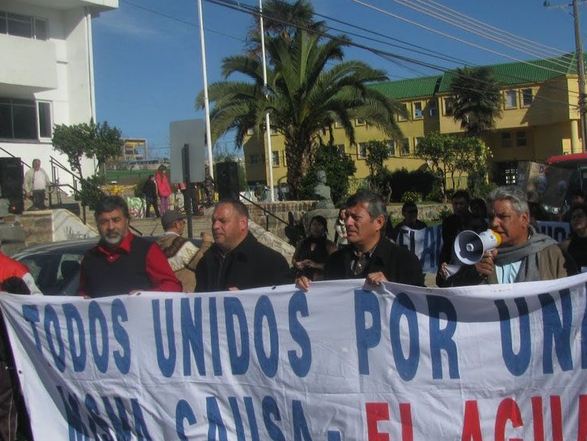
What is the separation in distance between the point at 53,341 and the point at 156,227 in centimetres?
1359

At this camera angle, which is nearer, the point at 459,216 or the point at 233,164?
the point at 459,216

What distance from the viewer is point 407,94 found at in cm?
6270

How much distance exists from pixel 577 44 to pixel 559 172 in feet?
32.7

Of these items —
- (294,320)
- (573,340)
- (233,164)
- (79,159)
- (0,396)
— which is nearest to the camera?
(573,340)

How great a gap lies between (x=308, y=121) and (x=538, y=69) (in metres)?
38.0

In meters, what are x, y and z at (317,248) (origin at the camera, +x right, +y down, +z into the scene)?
(0.24, 0.28, 7.70)

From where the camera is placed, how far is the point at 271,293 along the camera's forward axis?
456cm

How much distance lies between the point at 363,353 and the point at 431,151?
1778 inches

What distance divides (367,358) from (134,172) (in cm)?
5212

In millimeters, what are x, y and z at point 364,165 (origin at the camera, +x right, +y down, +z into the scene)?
(5665, -4344, 61667)

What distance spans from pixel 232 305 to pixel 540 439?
192cm

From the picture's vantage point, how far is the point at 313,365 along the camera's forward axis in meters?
4.41

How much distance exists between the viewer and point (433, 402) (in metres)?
4.08

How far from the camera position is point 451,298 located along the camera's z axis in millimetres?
4064

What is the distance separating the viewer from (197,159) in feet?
38.5

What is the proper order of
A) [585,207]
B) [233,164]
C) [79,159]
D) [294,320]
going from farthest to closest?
[79,159] → [233,164] → [585,207] → [294,320]

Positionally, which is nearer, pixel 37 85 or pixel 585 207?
pixel 585 207

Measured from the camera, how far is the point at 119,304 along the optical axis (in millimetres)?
5038

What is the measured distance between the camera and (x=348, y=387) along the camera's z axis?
4294 mm

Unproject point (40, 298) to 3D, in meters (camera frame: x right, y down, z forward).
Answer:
(-1.73, 0.54, 5.40)

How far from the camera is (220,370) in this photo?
468 centimetres

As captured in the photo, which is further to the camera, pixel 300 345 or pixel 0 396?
pixel 0 396
